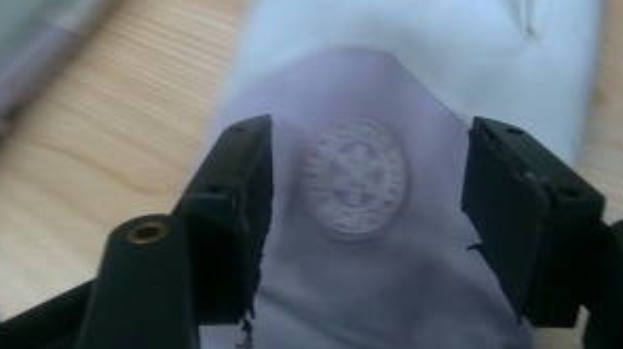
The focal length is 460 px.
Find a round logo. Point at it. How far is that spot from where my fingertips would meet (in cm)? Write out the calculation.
Where the fingertips would meet: pixel (360, 159), depth ≈ 11.2 cm
Round logo: pixel (353, 168), depth ≈ 13.5 cm
Ahead = object depth - fingertip depth = 13.5 - 11.2 = 2.3 cm
Right of the fingertips ≈ 0.0 cm
Down from the fingertips ≈ 0.4 cm
Total distance = √(ahead² + right² + down²) = √(2.3² + 0.0² + 0.4²) = 2.3 cm
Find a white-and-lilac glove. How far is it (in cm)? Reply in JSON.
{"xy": [425, 22], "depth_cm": 15.7}
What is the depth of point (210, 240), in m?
0.072
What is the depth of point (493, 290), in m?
0.108
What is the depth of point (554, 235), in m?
0.070
